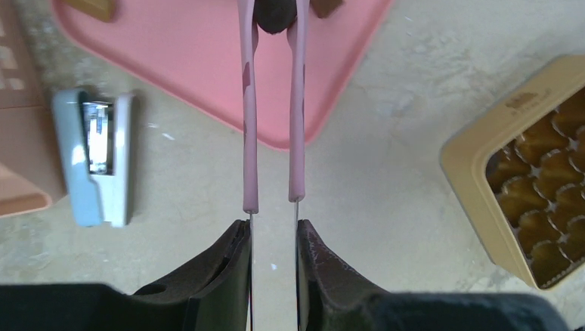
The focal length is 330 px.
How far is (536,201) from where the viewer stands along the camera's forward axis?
1.018ft

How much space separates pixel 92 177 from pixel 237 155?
112 mm

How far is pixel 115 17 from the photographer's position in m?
0.240

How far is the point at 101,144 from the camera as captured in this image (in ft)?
0.773

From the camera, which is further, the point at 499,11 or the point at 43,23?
the point at 499,11

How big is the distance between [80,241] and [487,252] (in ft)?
1.373

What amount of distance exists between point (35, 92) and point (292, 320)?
301 millimetres

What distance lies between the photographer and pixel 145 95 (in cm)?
25.8

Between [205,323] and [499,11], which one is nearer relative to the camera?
[205,323]

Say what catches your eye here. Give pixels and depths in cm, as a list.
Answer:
- gold gridded box (466,158): 29.3 cm

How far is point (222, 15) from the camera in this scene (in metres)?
0.255

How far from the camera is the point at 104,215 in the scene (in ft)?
0.806

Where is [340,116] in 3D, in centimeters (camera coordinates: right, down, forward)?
(4.4, -4.5, 29.7)

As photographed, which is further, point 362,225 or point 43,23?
point 362,225

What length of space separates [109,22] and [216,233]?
188mm

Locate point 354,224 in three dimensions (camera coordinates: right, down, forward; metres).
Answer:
(0.062, 0.060, 0.325)

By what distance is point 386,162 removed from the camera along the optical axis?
0.318m

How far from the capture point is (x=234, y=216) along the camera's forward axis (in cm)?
29.6
